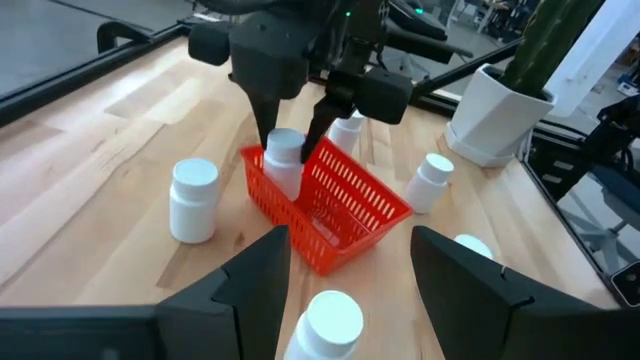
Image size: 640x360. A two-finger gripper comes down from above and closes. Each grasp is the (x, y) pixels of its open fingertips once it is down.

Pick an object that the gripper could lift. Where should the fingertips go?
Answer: [[157, 199], [231, 200]]

